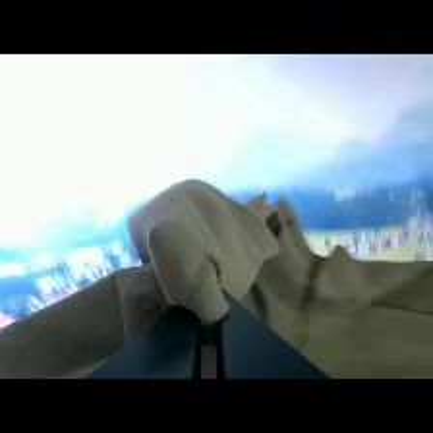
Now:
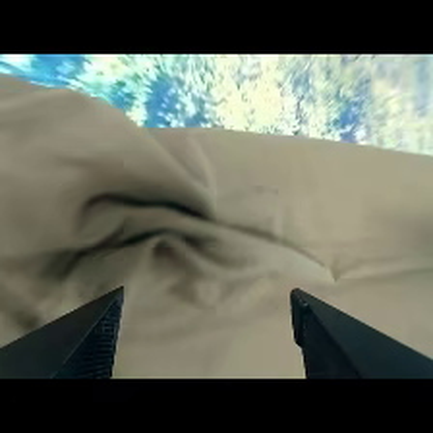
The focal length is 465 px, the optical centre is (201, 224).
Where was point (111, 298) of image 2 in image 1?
on the gripper
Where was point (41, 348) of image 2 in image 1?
on the gripper
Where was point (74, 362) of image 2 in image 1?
on the gripper
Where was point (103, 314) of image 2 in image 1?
on the gripper
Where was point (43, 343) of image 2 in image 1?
on the gripper
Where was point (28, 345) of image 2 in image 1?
on the gripper
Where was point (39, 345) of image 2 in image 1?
on the gripper
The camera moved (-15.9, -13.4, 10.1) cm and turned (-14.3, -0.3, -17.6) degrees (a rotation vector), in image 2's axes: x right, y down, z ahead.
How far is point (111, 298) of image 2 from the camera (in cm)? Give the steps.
Same point in image 1: it moves with the camera, so can't triangulate
Depth ≈ 13.9 cm
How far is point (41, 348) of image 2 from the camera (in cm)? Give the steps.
Same point in image 1: it moves with the camera, so can't triangulate
Depth ≈ 10.2 cm
